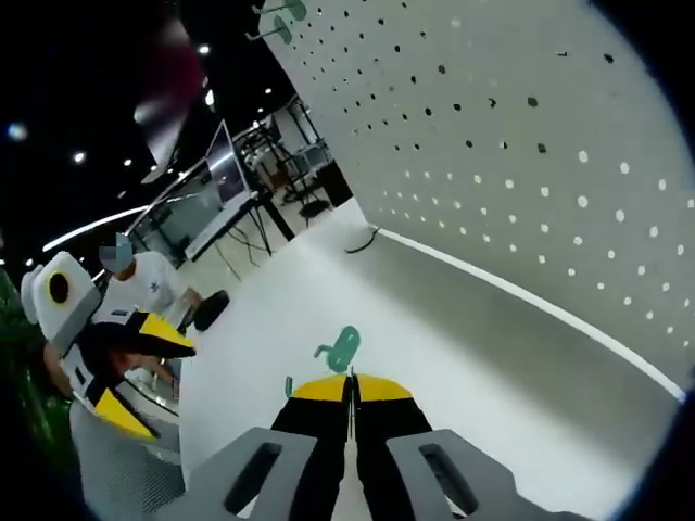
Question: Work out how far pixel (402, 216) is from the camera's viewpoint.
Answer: 10.2 inches

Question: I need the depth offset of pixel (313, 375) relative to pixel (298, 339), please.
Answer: -1.9 inches

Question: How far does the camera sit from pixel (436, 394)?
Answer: 5.5 inches

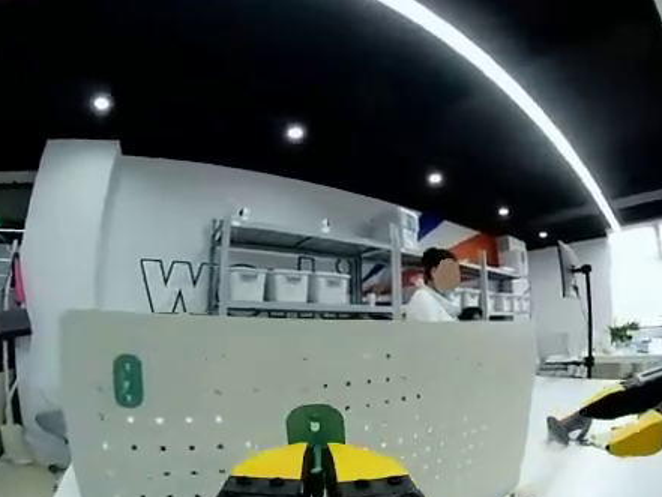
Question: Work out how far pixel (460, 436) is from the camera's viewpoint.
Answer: 14.3 inches

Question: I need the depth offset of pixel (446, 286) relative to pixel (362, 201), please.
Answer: -71.3 inches

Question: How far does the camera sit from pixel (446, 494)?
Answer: 13.2 inches

